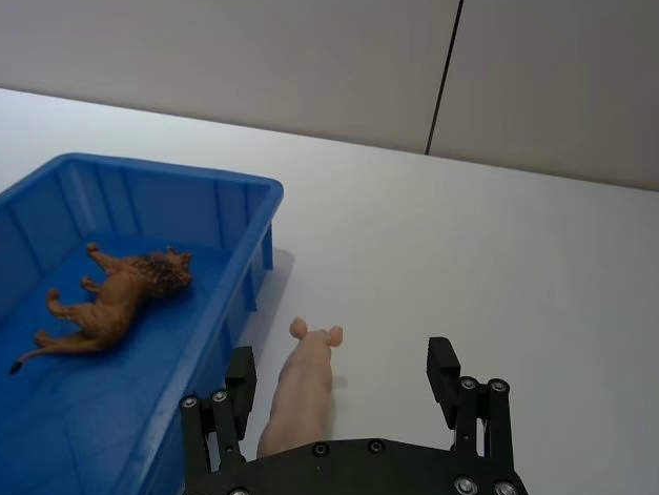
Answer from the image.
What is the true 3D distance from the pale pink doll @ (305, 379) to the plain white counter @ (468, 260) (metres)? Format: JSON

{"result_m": 0.223}

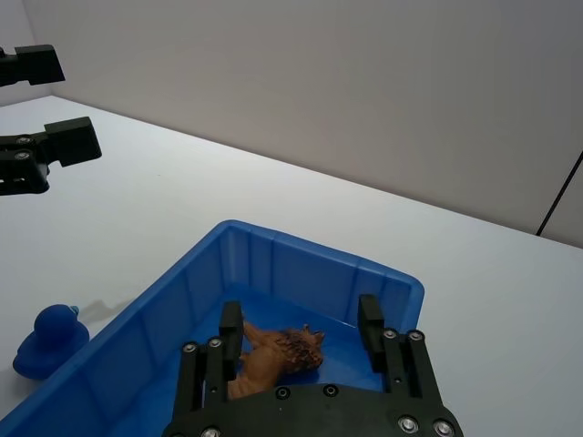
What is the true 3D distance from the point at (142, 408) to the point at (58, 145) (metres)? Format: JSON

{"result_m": 0.194}

